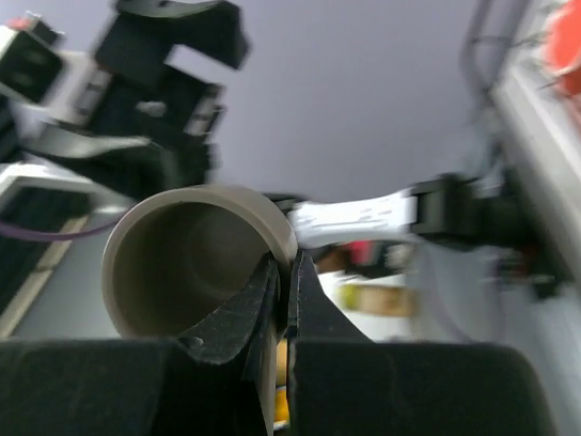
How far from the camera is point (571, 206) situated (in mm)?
451

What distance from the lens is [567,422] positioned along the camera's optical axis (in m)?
0.414

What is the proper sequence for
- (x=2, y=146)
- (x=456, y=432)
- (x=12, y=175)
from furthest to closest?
(x=2, y=146), (x=12, y=175), (x=456, y=432)

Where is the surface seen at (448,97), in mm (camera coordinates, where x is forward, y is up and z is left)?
(728, 213, -280)

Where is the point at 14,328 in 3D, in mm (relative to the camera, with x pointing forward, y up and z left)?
(3012, -781, 1952)

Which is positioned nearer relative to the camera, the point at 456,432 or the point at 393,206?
the point at 456,432

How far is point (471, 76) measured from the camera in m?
0.699

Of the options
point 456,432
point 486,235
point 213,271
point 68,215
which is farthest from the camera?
point 68,215

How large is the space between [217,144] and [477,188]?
1.756ft

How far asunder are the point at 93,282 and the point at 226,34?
3.552m

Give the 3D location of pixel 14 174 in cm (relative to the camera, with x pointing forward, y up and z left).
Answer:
(93.2, 9.6, 60.9)

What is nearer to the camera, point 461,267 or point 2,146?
point 461,267

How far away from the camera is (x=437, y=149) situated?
0.803m

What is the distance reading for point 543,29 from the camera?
551mm

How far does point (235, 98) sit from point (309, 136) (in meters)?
0.158

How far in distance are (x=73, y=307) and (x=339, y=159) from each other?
3106 mm

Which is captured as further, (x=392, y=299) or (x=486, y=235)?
(x=392, y=299)

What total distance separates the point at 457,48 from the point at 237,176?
19.72 inches

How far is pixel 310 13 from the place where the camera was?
66.0 centimetres

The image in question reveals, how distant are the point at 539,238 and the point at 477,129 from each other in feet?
1.011

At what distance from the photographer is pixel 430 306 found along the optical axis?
87.1cm

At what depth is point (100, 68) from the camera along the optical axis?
30.5cm

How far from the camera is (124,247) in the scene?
14.3 centimetres
